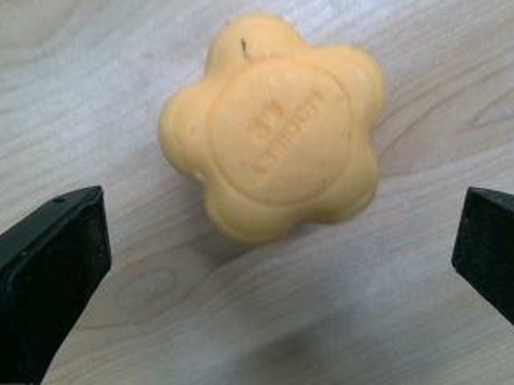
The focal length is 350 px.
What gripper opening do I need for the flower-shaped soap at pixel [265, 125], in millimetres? 60
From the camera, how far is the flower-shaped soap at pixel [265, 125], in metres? 0.090
